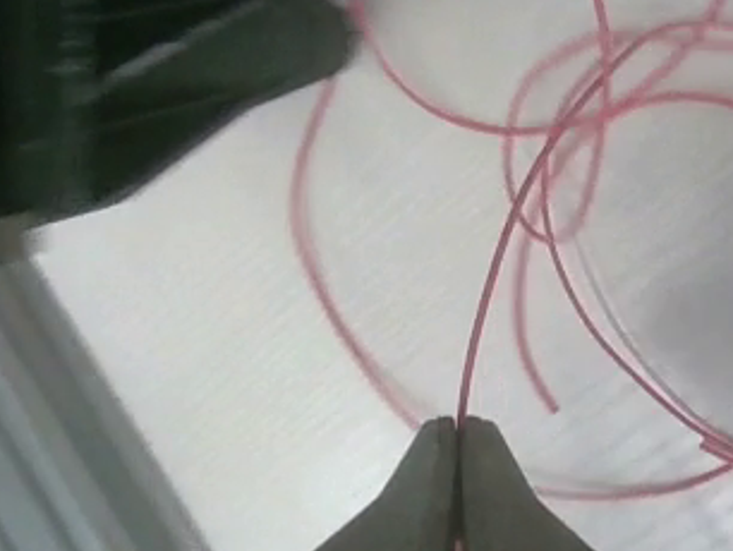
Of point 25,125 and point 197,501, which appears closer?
point 25,125

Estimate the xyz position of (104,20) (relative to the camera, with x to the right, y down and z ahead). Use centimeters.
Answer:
(-3.6, -3.5, 13.8)

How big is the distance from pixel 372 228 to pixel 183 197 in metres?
0.059

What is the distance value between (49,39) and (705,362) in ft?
0.411

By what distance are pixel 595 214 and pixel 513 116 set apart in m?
0.026

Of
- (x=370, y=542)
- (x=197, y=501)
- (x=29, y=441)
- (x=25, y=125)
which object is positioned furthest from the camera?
(x=29, y=441)

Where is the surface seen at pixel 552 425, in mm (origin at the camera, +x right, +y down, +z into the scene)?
(40, 32, 195)

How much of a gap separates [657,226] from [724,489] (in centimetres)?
5.3

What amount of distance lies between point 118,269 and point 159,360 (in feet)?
0.091

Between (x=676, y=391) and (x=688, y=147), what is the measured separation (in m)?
0.047

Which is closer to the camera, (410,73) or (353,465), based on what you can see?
(410,73)

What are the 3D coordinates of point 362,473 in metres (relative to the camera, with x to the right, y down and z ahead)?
(-0.001, 0.048, 0.226)

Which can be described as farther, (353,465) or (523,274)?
(353,465)

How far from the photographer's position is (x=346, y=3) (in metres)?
0.212

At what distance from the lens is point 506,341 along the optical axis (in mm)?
199

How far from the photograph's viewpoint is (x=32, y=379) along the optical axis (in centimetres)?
29.5

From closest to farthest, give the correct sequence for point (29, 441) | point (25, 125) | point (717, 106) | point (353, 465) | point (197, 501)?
point (25, 125)
point (717, 106)
point (353, 465)
point (197, 501)
point (29, 441)

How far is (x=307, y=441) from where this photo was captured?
0.235 metres

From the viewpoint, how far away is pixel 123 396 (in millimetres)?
272

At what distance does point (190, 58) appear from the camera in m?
0.161

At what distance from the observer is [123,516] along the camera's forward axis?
0.917 ft

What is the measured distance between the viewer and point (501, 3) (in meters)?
0.190

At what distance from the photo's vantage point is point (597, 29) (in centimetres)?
18.0
